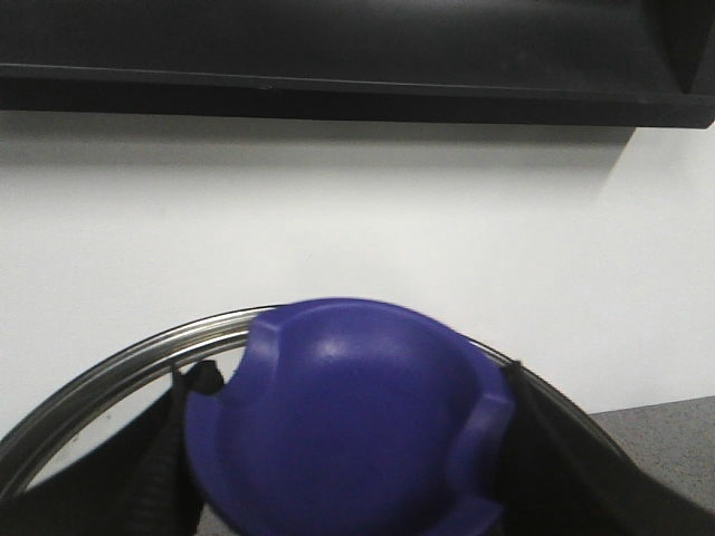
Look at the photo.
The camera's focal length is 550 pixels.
Of the surface at (279, 295) and the surface at (305, 305), the one in front from the camera's view is the surface at (305, 305).
The camera is separated from the surface at (543, 444) by 0.084 m.
Checking the surface at (219, 132) against the surface at (678, 317), the farther from the camera turns out to be the surface at (678, 317).
The distance from the camera to the surface at (92, 443) comes out to 0.325 m.
The surface at (99, 218) lies at roughly 0.354 m from the camera.
